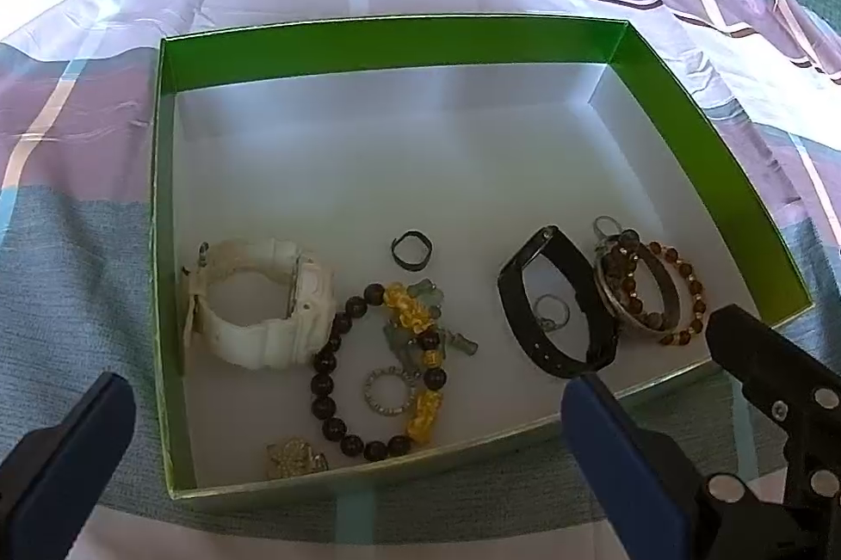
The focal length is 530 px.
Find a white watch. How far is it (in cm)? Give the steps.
Pixel: (286, 341)
Edge pixels: (187, 300), (335, 308)
Size in the image = √((335 − 187)² + (308 − 300)²) = 148 px
Physical size ≈ 5.7 cm
Distance = focal length × physical size ÷ size in the image = 530 × 5.7 ÷ 148 = 20.4 cm
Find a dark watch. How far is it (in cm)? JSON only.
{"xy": [549, 241], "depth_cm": 23.6}
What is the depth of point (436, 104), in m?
0.310
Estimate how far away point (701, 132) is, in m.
0.240
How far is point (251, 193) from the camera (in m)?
0.276
